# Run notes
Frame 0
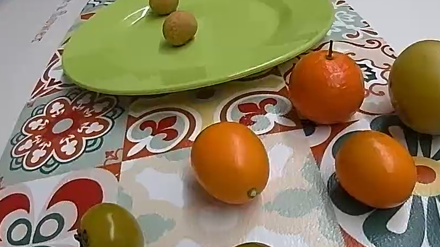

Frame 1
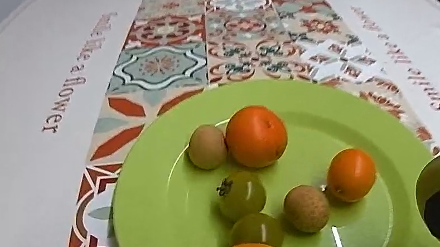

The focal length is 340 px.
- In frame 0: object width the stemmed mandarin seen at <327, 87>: 39 mm.
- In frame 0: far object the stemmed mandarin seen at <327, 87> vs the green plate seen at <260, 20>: The green plate.
